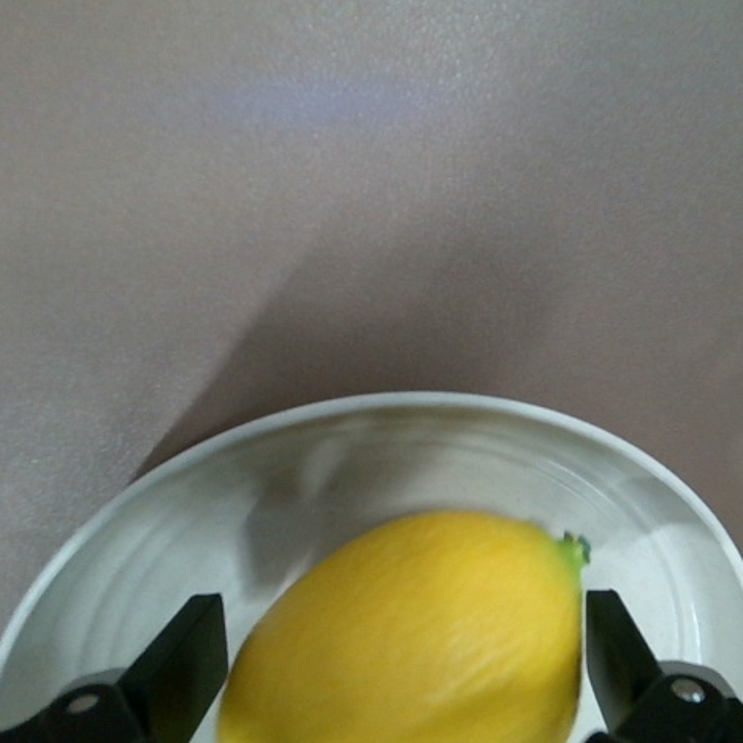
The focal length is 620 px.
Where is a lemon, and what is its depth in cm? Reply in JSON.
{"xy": [428, 640], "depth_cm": 12.0}
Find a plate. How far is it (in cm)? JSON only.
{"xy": [230, 518], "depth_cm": 15.5}
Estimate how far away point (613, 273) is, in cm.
15.8
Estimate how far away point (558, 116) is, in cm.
14.6
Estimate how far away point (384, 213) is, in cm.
14.6
